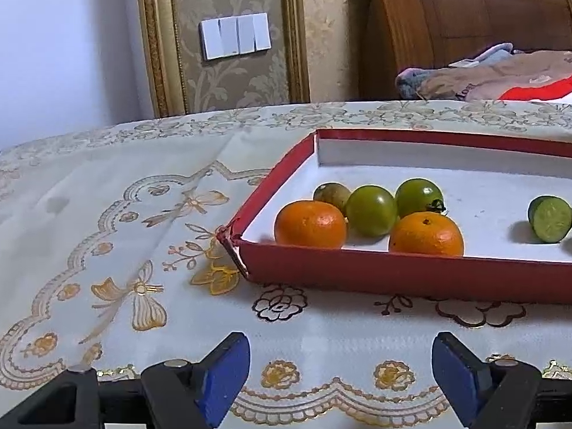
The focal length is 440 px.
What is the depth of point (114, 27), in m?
0.78
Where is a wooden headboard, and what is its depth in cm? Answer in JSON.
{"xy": [438, 8], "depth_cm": 126.8}
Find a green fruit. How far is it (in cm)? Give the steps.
Pixel: (370, 207)
Endpoints: (358, 232), (385, 189)
Size in the image = sqrt((385 - 358)**2 + (232 - 189)**2) = 51 px
Actual size ~ 3.4 cm
Distance from the camera = focal length * actual size / size in the image = 440 * 3.4 / 51 = 29.3 cm
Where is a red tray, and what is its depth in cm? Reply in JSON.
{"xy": [490, 177], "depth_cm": 37.3}
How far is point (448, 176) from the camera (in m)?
0.38
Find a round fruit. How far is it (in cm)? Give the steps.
Pixel: (305, 222)
Endpoints: (275, 221), (346, 226)
Size in the image = sqrt((346 - 275)**2 + (226 - 221)**2) = 71 px
Actual size ~ 4.4 cm
Distance from the camera = focal length * actual size / size in the image = 440 * 4.4 / 71 = 27.3 cm
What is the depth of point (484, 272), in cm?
22.3
